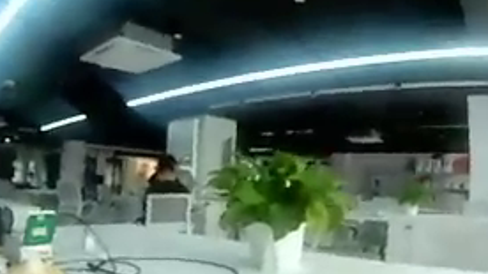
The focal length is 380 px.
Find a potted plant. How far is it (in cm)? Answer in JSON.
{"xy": [419, 190], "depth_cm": 462.8}
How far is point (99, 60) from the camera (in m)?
3.958
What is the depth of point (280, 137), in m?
5.379
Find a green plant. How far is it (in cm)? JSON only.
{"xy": [285, 191], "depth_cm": 88.5}
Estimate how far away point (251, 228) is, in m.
0.955
